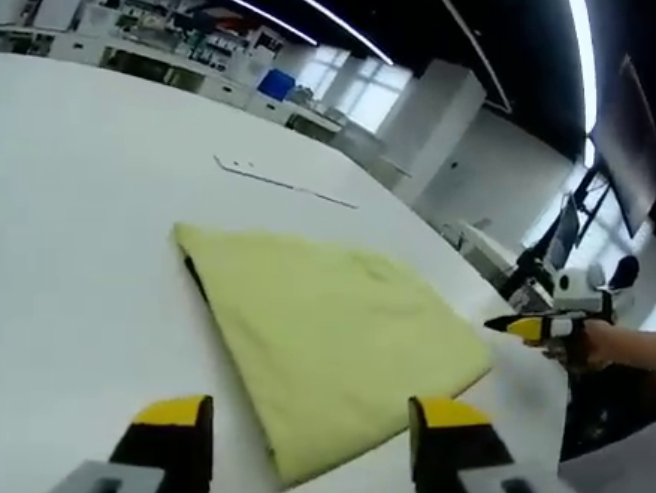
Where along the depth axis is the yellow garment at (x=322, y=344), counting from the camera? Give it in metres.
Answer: 0.23
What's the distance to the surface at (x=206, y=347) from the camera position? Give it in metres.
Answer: 0.17
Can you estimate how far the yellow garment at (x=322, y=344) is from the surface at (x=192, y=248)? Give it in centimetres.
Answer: 13
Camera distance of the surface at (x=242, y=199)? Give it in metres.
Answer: 0.38
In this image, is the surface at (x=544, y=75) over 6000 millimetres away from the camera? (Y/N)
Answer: N
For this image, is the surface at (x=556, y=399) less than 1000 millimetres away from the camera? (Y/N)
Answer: Y
